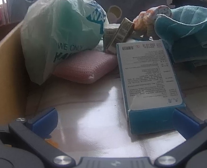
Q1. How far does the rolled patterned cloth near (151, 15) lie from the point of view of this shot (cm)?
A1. 30.3

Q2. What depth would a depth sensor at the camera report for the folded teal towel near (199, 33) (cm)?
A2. 27.1

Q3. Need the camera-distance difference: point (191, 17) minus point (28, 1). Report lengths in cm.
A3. -115.2

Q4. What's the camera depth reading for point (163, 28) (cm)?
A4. 27.7

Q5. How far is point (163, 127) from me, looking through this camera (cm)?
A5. 19.9

